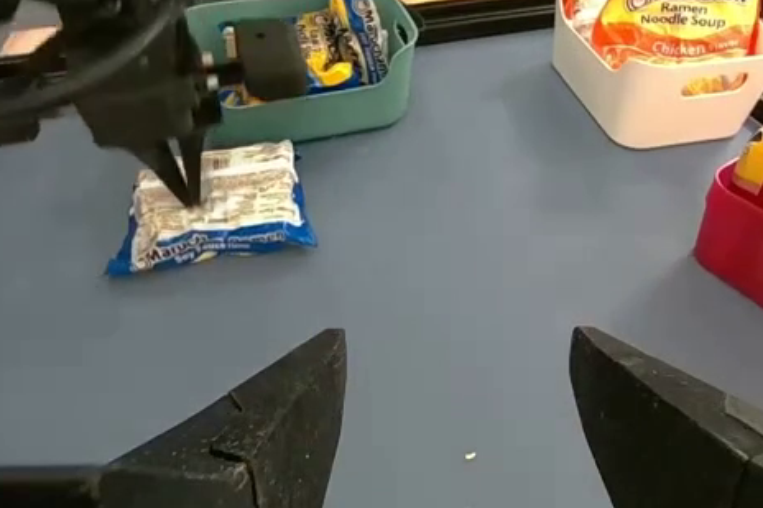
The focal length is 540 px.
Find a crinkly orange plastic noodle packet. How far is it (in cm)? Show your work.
Location: (675, 20)
Opposite edges: (596, 25), (758, 12)
Size in the image = sqrt((758 - 596)^2 + (25 - 12)^2) = 163 px
Physical size ≈ 13.1 cm
Distance = focal length * physical size / size in the image = 540 * 13.1 / 163 = 43.4 cm
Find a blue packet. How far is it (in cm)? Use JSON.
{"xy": [352, 7], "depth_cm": 42.1}
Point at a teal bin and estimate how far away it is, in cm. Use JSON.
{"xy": [323, 114], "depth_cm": 45.4}
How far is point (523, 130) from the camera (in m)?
0.494
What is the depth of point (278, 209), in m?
0.384
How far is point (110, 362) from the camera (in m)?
0.327
